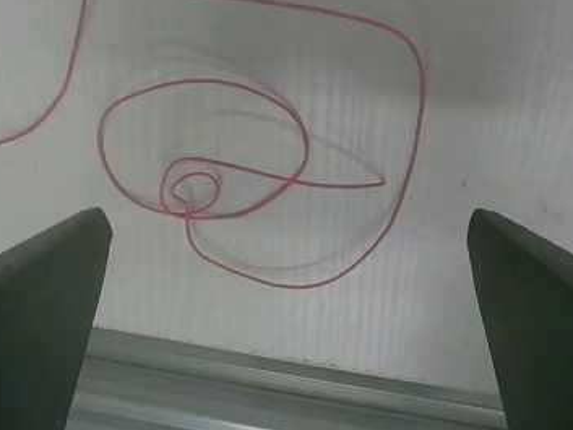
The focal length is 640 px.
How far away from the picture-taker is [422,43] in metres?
0.184

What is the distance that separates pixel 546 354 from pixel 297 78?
118 millimetres

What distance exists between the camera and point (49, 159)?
231 millimetres

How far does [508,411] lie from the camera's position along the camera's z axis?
0.421ft

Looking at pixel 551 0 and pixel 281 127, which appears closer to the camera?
pixel 551 0

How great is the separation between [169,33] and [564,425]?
15.5 centimetres

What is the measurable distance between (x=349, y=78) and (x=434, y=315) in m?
0.094

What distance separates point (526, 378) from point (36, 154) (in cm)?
18.4

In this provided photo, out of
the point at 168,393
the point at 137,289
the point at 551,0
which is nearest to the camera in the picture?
the point at 551,0

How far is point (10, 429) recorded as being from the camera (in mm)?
103

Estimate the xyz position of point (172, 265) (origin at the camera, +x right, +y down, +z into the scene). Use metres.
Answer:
(-0.043, 0.019, 0.244)

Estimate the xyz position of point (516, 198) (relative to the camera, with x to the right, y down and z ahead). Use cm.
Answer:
(7.4, -0.5, 20.3)

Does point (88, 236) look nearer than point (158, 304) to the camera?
Yes

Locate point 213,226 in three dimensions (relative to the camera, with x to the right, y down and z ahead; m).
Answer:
(-0.026, 0.004, 0.232)

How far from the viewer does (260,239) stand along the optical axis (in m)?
0.230

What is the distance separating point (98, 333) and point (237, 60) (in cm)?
14.0

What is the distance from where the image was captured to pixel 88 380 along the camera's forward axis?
0.290 meters

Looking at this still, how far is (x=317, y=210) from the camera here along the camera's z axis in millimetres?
220

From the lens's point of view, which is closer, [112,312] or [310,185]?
[310,185]

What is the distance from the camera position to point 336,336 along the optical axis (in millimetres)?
246

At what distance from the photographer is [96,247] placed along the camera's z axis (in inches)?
5.62

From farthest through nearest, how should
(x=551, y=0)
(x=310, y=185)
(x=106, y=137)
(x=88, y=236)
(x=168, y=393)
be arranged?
(x=168, y=393), (x=106, y=137), (x=310, y=185), (x=551, y=0), (x=88, y=236)

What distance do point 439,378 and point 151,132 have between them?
0.142 meters
